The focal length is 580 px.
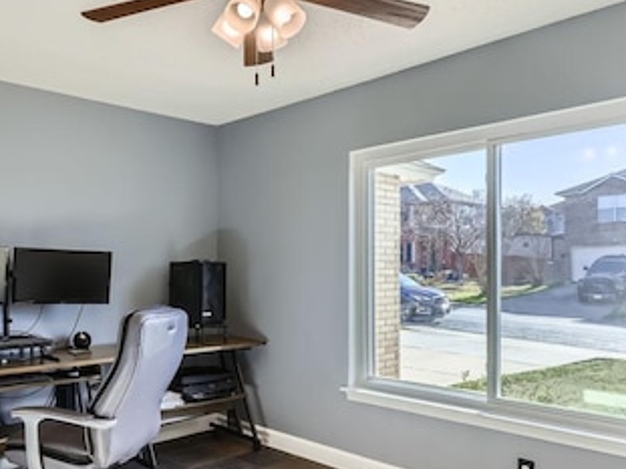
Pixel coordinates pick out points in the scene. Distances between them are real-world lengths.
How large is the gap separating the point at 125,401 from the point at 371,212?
6.44 feet

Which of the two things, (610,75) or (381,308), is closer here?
(610,75)

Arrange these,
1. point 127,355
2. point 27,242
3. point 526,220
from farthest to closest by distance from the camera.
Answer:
point 27,242
point 526,220
point 127,355

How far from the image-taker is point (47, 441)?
275 centimetres

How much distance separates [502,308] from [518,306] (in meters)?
0.09

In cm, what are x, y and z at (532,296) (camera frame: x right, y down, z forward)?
(115, 34, 307)

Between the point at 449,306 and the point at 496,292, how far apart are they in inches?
13.1

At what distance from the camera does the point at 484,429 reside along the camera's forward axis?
3.05 metres

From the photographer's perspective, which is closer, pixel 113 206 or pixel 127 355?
pixel 127 355

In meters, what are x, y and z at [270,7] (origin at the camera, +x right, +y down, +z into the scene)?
(-0.15, -0.79, 2.08)

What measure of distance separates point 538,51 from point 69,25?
91.1 inches

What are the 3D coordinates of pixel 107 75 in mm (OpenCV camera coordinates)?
(-1276, -974, 3593)

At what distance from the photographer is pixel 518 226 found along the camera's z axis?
3136 millimetres

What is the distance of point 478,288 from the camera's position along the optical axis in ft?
10.7

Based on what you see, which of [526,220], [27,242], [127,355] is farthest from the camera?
[27,242]

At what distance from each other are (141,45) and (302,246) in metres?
1.71

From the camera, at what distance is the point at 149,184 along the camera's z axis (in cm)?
440

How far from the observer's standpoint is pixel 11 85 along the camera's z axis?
3.72 metres

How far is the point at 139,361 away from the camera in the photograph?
264 cm

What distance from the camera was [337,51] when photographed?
10.6 ft

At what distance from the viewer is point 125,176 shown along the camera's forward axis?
4.27 m

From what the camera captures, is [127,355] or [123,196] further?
[123,196]

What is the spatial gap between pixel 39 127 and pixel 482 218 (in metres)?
2.90
